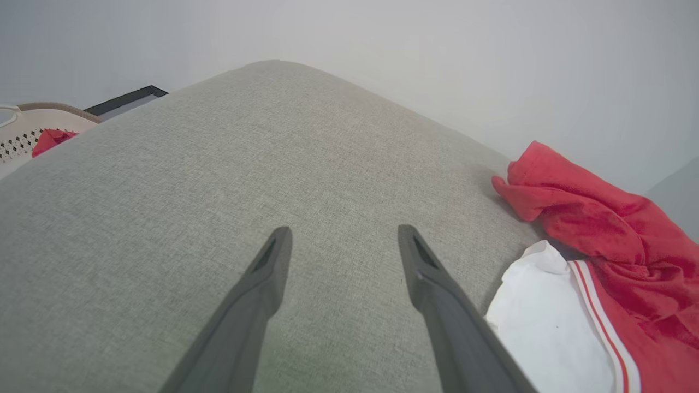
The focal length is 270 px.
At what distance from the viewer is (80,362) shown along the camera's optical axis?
5.14 inches

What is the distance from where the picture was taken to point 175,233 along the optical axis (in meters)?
0.18

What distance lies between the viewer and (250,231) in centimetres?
19.5

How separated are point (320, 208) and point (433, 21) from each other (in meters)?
0.50

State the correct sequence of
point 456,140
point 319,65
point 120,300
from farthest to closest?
point 319,65 → point 456,140 → point 120,300

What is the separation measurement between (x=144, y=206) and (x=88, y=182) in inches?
1.91

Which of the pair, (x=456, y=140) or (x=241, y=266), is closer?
(x=241, y=266)

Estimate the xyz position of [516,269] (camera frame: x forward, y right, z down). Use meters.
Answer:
(0.230, 0.148, 0.070)

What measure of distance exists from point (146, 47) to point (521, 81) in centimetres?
97.2

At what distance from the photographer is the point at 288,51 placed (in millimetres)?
640

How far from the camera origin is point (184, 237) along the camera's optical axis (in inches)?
7.11

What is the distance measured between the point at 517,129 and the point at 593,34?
0.21 meters

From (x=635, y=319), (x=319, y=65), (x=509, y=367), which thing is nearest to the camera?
(x=509, y=367)

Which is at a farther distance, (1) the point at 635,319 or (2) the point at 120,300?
(1) the point at 635,319

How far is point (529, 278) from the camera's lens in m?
0.23

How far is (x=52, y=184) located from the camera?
181 mm

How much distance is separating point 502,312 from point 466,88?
0.52 metres

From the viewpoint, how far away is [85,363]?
13.1 cm

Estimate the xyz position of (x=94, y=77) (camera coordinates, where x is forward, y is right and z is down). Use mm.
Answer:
(656, -643, -284)

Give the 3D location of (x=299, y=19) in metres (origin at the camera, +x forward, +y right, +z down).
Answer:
(0.590, -0.105, -0.376)

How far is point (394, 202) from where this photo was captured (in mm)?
249

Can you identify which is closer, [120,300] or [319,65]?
[120,300]

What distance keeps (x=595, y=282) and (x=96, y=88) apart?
1050 millimetres
